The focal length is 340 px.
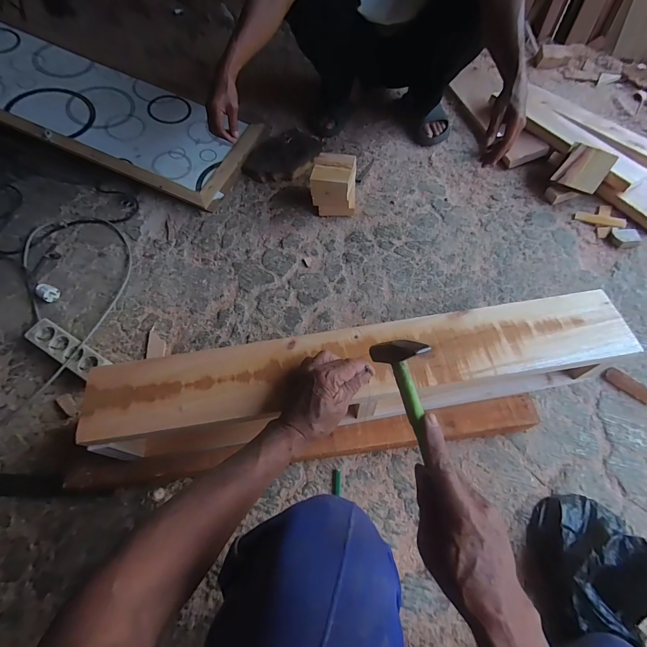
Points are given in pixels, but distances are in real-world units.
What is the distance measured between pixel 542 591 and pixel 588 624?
0.057 m

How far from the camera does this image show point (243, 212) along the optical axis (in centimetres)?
96.2

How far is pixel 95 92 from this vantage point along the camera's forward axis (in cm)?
108.0

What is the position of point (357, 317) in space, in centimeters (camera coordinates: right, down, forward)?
(7.8, -1.5, 78.4)

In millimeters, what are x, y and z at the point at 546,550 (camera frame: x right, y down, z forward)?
(346, 353, 530)

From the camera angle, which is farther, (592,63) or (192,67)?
(192,67)

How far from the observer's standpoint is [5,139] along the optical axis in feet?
3.680

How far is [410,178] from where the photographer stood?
3.291ft

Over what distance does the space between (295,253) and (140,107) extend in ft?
2.383

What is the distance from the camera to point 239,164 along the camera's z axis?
103.5cm

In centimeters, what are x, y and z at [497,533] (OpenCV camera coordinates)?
(14.8, 17.9, 29.1)

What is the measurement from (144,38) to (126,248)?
4.256ft

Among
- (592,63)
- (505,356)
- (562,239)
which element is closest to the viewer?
(505,356)

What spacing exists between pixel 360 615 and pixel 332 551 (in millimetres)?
40

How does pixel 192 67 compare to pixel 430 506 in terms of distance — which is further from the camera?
pixel 192 67

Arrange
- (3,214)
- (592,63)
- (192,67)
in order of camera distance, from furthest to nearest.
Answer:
(192,67) → (592,63) → (3,214)

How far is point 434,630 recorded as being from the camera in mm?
508

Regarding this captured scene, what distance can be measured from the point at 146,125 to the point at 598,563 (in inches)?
56.51

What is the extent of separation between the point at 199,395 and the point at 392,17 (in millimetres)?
1044

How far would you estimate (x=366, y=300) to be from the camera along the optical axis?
0.802 m

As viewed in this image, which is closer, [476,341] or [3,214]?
[476,341]

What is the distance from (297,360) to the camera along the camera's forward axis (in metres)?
0.507

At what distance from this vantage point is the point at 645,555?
47.5 cm
